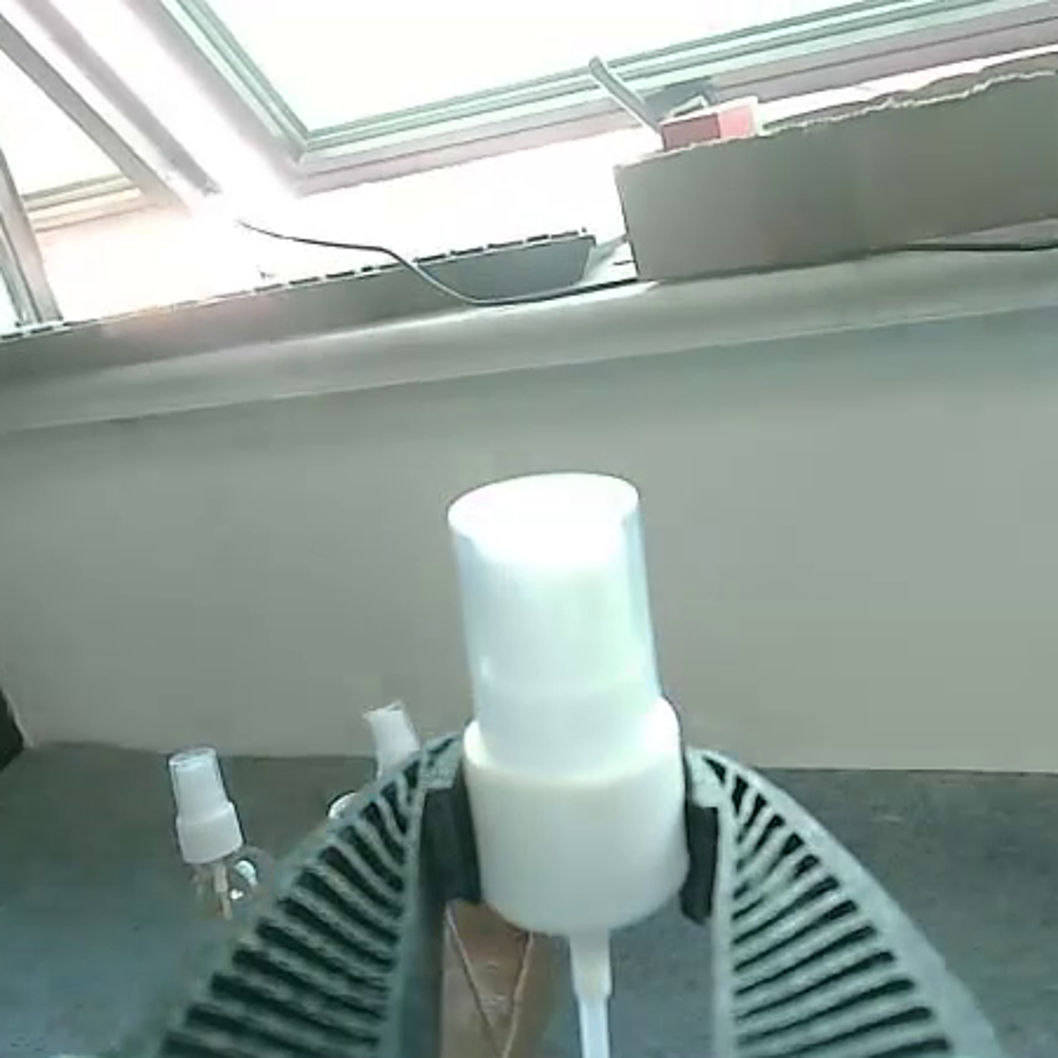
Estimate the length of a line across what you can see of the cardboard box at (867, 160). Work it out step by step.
Actual span ≈ 5.3 cm
Edges: (852, 105), (891, 247)
Span in pixels = √((891 − 852)² + (247 − 105)²) = 147 px
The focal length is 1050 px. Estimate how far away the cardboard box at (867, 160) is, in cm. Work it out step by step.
Distance = focal length × actual span ÷ span in pixels = 1050 × 5.3 ÷ 147 = 37.9 cm
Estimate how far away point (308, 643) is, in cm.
64.1
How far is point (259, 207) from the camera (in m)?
0.89
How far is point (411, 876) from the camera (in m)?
0.10
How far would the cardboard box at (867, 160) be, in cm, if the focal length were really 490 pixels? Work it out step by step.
Distance = focal length × actual span ÷ span in pixels = 490 × 5.3 ÷ 147 = 17.7 cm
